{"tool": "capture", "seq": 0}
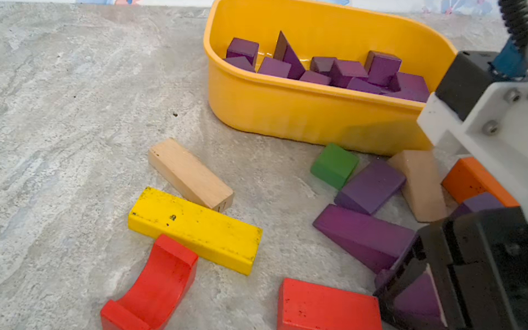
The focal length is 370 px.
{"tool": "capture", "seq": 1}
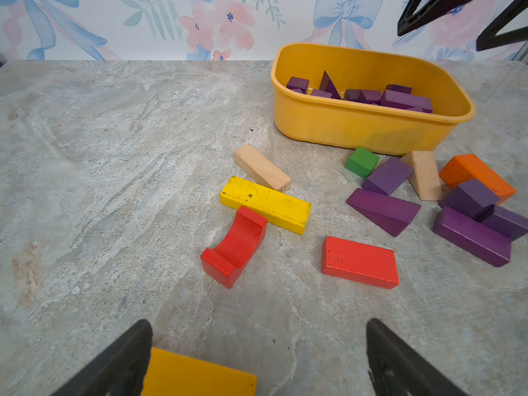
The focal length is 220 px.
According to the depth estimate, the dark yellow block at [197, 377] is 138 millimetres from the camera.
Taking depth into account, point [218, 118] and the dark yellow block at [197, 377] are 289 millimetres apart.
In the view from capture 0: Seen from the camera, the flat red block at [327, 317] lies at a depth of 228 millimetres.
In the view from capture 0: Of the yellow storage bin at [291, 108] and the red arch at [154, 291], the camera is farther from the yellow storage bin.
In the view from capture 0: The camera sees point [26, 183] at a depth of 258 millimetres.
